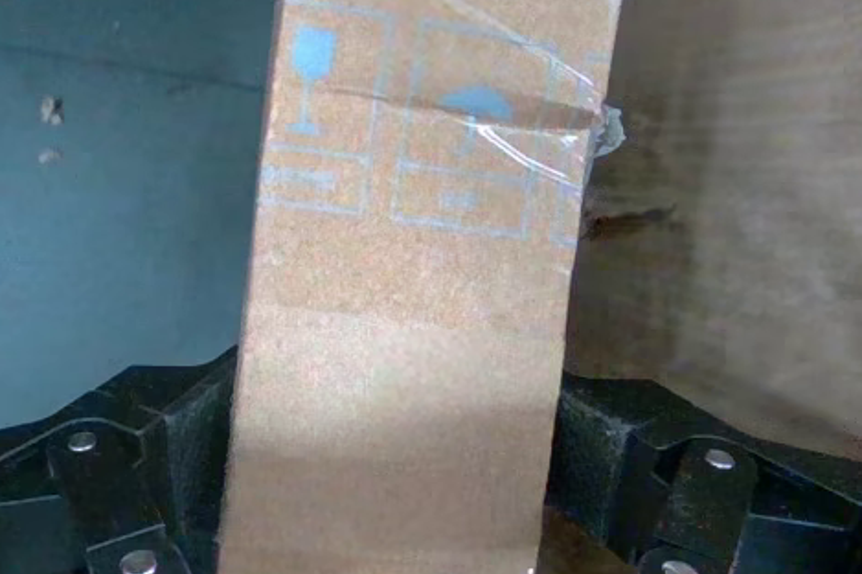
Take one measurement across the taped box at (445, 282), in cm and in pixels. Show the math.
Physical span ≈ 4.9 cm
Edge pixels: (252, 262), (566, 295)
Span in pixels = sqrt((566 - 252)^2 + (295 - 262)^2) = 316 px
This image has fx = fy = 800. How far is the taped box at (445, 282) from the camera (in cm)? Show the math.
Depth = focal length * physical span / span in pixels = 800 * 4.9 / 316 = 12.4 cm
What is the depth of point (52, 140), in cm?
29.3
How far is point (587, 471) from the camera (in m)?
0.129
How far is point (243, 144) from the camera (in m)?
0.300
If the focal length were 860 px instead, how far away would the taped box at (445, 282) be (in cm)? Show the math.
Depth = focal length * physical span / span in pixels = 860 * 4.9 / 316 = 13.3 cm
